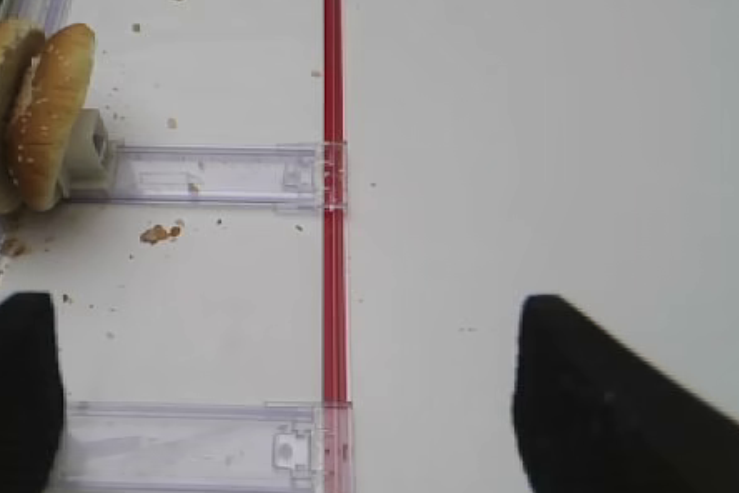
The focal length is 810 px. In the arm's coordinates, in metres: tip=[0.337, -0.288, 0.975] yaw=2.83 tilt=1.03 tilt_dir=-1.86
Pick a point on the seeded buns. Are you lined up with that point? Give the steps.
Seeded buns: at (20, 114)
Where the gripper would land if it went straight down: below the picture
Error right in the picture ≈ -0.116 m
Error up in the picture ≈ 0.168 m
Picture right, in the arm's axes = (cos(yaw), sin(yaw)) = (cos(2.83), sin(2.83)) = (-0.952, 0.307)
Picture up, in the arm's axes = (-sin(yaw), cos(yaw)) = (-0.307, -0.952)
Move = error right × picture right + error up × picture up = -0.116 × (-0.952, 0.307) + 0.168 × (-0.307, -0.952) = (0.059, -0.196) m
Goal = tip + move = (0.337, -0.288) + (0.059, -0.196) = (0.396, -0.484) m
Length of the move = √(0.059² + (-0.196)²) = 0.205 m
Lined up (within 0.02 m)? 0.205 ≥ 0.02, so no
